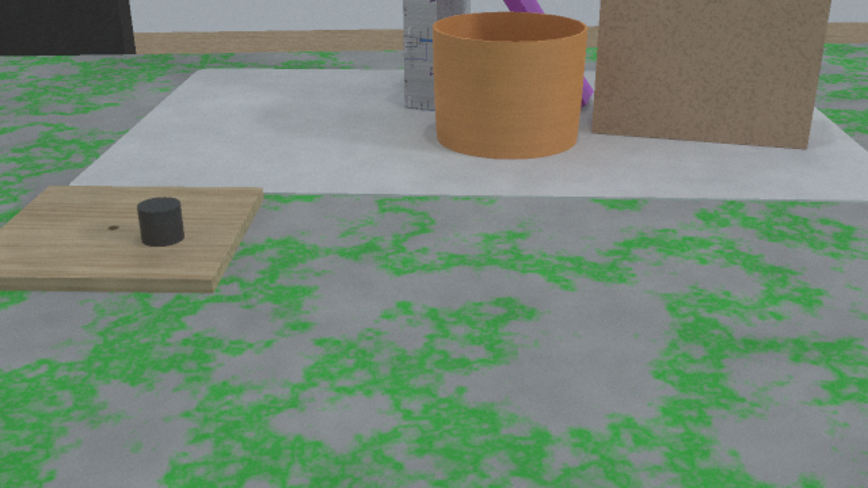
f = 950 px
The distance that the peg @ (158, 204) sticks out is 2.2 centimeters.
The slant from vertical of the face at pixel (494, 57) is 1°.
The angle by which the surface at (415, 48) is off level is 90°.
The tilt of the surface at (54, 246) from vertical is 90°.
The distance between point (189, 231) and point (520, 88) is 26.9 centimeters.
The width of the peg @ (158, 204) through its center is 2.5 centimeters.
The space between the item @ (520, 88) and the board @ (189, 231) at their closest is 16.6 centimeters.
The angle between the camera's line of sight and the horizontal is 24°.
